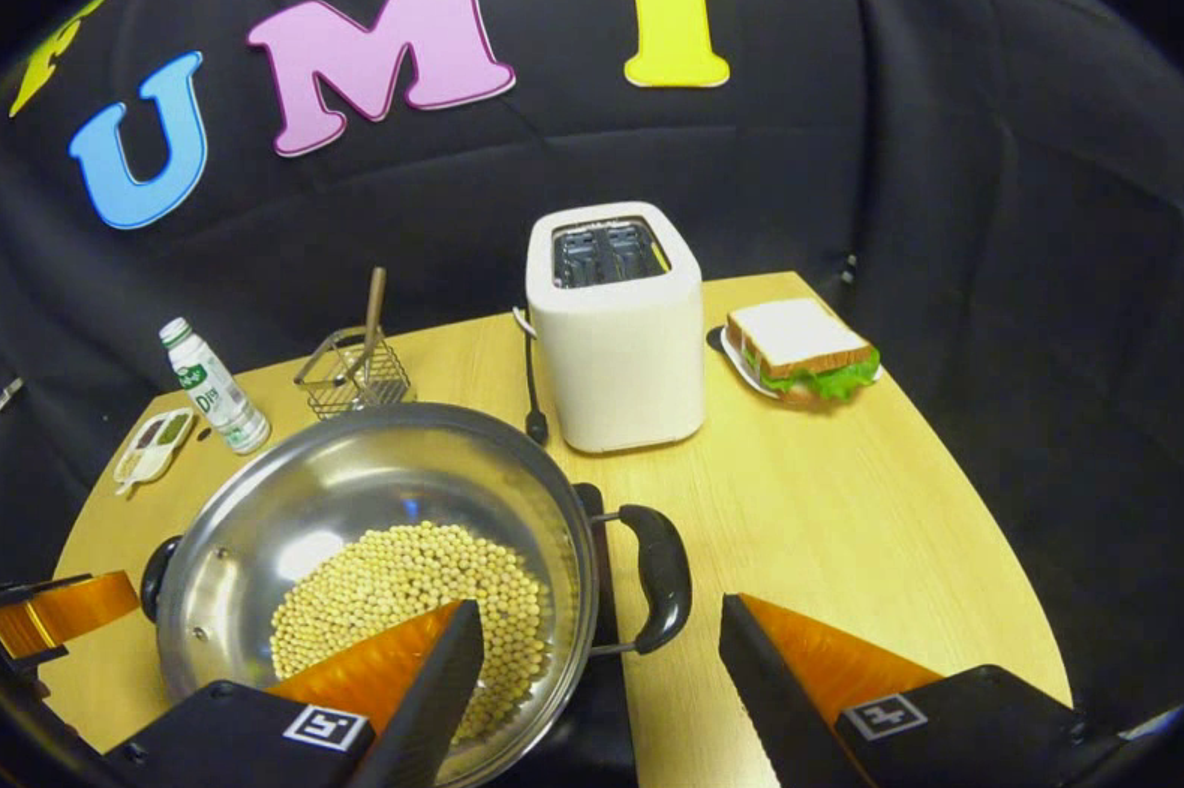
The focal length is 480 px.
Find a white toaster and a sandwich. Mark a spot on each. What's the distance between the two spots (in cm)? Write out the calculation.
White toaster: pixel (615, 303), depth ≈ 30.1 cm
Sandwich: pixel (808, 355), depth ≈ 37.5 cm
Gap in the image plane ≈ 17.0 cm
Depth gap = 37.5 − 30.1 = 7.4 cm
Distance = √(gap in the image plane² + depth gap²) = √(17.0² + 7.4²) = 18.5 cm
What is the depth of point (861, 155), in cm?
64.8
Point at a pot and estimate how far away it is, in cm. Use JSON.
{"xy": [415, 460], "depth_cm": 29.4}
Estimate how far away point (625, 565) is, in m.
0.305
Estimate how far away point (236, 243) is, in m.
0.597
